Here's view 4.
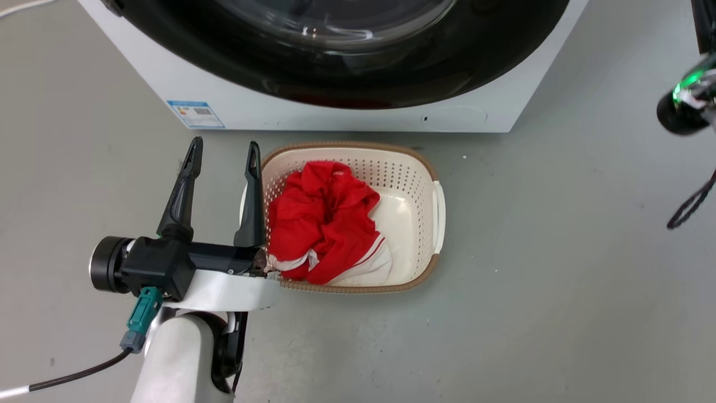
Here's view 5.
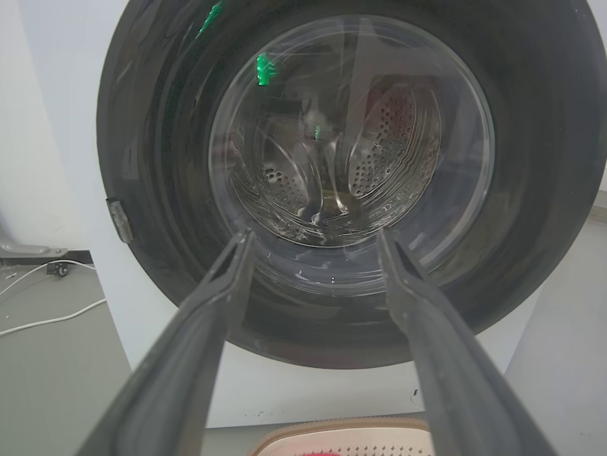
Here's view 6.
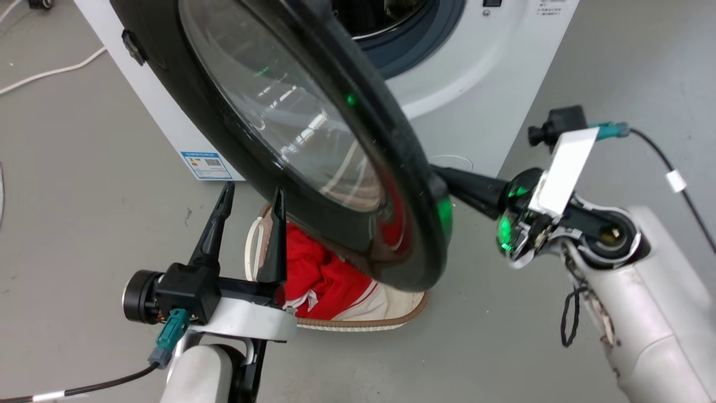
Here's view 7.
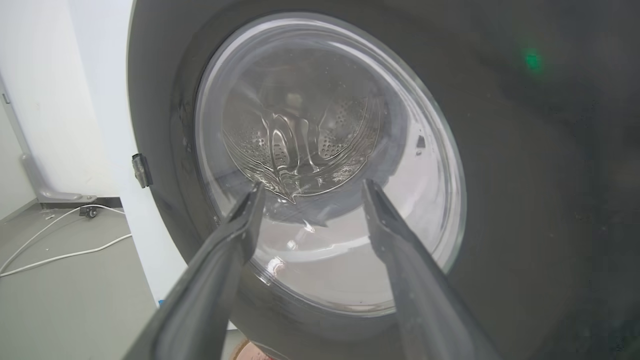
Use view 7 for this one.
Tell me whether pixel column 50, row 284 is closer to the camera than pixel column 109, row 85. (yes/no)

no

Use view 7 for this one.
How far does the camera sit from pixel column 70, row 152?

approx. 89.7cm

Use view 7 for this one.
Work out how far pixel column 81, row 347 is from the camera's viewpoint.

approx. 53.6cm

